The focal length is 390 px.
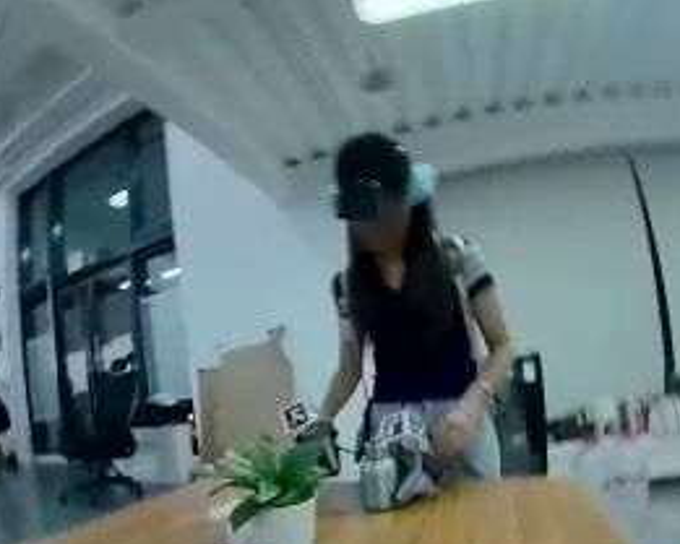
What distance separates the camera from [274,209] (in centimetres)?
371.9

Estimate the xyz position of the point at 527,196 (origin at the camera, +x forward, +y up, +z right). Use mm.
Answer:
(3237, 662, 1515)

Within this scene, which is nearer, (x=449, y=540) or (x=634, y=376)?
(x=449, y=540)

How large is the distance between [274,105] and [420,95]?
3.411 ft

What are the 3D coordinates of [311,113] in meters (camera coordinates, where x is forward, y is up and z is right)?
(3.021, 1.194, -0.193)

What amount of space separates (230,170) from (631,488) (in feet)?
13.916

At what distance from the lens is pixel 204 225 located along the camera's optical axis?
152.52 inches

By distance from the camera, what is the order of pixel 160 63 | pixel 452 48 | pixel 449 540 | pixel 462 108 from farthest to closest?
1. pixel 462 108
2. pixel 452 48
3. pixel 160 63
4. pixel 449 540

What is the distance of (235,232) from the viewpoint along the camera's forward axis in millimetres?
3777

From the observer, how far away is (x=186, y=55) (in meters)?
2.210

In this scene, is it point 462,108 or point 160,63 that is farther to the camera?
point 462,108

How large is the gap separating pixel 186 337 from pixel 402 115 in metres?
2.772

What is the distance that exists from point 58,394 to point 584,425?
17.175ft

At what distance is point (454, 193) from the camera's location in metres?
3.395

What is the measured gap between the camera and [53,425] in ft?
12.004

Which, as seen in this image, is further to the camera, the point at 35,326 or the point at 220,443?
the point at 35,326

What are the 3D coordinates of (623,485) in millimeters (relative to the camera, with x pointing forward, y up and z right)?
(2104, -1256, 1959)

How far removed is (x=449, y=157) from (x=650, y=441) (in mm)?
2579

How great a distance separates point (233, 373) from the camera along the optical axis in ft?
11.012

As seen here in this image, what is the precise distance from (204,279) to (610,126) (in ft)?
12.353

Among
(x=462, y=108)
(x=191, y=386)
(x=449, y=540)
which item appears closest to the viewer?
(x=449, y=540)

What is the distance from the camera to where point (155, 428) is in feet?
10.035

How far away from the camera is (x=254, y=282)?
143.32 inches
